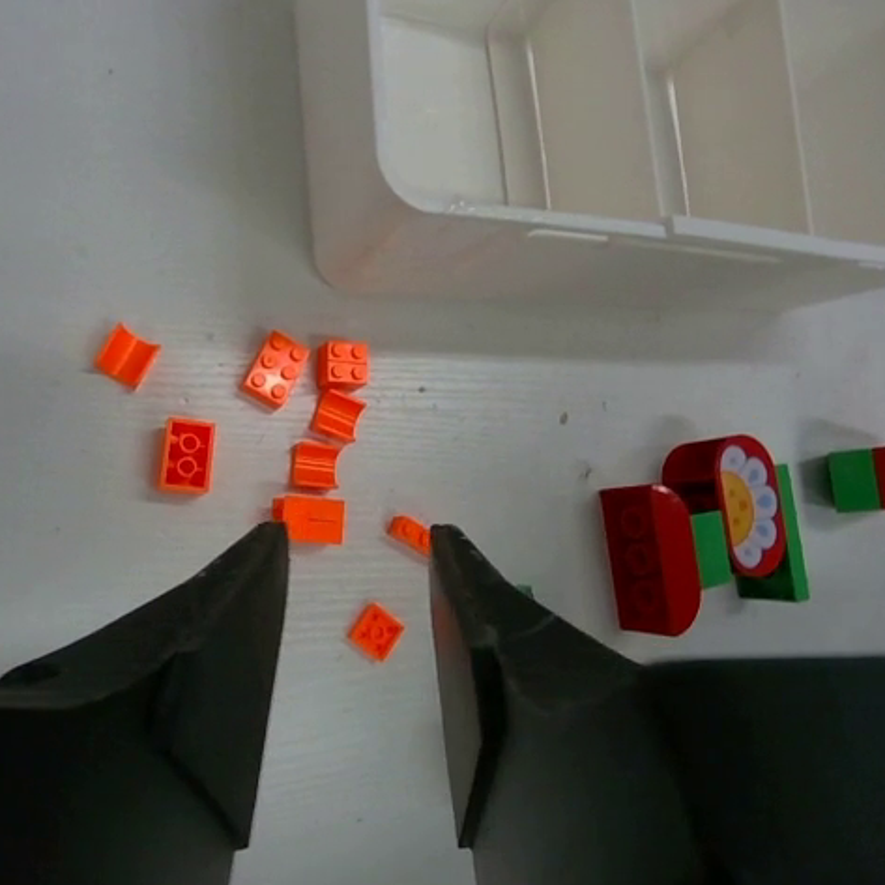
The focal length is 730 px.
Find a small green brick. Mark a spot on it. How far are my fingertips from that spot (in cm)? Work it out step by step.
Where the fingertips would meet: at (367, 539), depth ≈ 14.9 cm
Small green brick: at (852, 468), depth ≈ 36.8 cm
Ahead = object depth − fingertip depth = 36.8 − 14.9 = 21.9 cm
Right of the fingertips ≈ 23.7 cm
Down from the fingertips ≈ -1.2 cm
Total distance = √(ahead² + right² + down²) = √(21.9² + 23.7² + (-1.2)²) = 32.3 cm
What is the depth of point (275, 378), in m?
0.262
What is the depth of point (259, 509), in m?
0.262
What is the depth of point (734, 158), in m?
0.335
